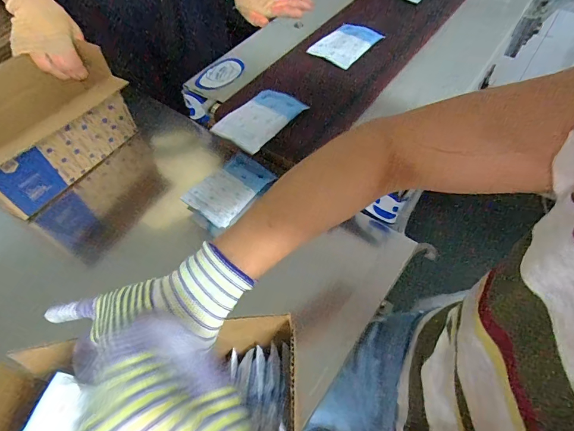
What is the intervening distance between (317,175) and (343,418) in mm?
397

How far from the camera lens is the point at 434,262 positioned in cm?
53.7

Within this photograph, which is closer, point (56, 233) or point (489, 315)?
point (489, 315)

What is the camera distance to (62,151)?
572 mm

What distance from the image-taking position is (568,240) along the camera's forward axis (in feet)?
0.746

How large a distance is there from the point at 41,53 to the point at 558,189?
673 millimetres

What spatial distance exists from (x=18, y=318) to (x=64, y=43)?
59.6cm

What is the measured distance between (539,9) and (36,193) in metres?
1.308

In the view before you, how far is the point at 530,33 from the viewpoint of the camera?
3.585 feet

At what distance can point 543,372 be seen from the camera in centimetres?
24.8

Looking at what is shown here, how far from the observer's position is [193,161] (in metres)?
1.004

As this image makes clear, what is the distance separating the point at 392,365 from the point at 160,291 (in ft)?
1.198

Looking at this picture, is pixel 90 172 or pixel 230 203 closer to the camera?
pixel 230 203

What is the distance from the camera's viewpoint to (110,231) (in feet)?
2.434

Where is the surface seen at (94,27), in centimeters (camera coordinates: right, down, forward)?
(-37.4, -36.5, 69.8)

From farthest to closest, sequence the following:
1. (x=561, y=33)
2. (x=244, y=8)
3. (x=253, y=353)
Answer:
(x=561, y=33) > (x=244, y=8) > (x=253, y=353)

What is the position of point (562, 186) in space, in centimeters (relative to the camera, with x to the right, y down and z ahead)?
(17.7, -1.9, 23.1)

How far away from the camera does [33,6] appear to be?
0.547m

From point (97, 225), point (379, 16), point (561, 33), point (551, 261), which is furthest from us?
point (561, 33)

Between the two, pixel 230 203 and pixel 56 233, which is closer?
pixel 230 203

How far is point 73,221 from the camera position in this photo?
0.640 m

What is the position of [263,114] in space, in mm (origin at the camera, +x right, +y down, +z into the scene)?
(-36, -158, 559)

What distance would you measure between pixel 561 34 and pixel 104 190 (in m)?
1.424
